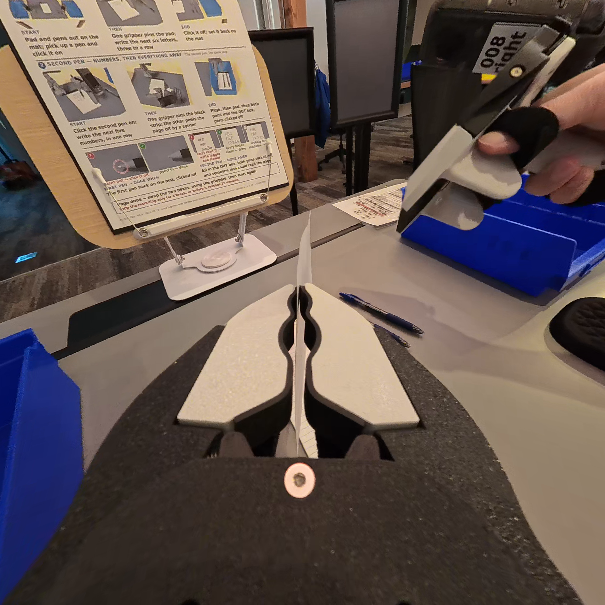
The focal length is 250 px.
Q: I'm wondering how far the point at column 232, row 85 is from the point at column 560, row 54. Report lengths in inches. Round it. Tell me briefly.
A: About 15 in.
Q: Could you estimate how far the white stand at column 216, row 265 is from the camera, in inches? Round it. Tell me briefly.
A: Depth: 21 in.
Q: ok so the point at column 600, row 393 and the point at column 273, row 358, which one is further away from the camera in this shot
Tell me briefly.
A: The point at column 600, row 393.
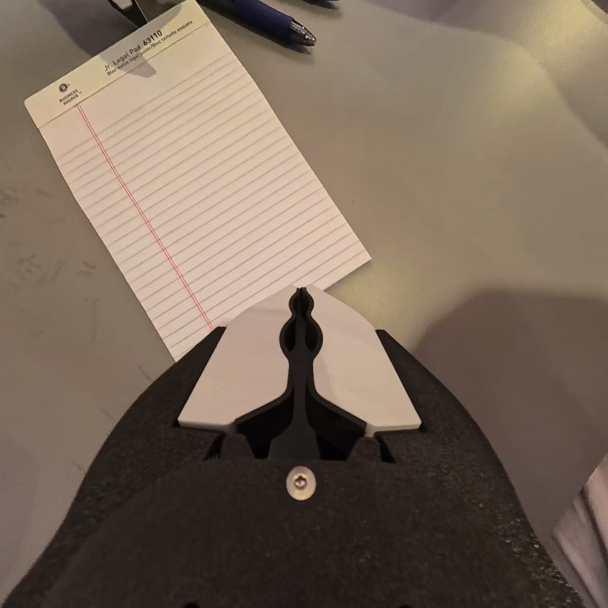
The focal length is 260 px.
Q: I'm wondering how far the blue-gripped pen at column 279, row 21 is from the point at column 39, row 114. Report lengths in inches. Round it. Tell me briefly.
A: About 6 in.
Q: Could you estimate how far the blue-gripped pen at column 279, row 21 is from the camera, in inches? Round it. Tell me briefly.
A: Depth: 6 in.
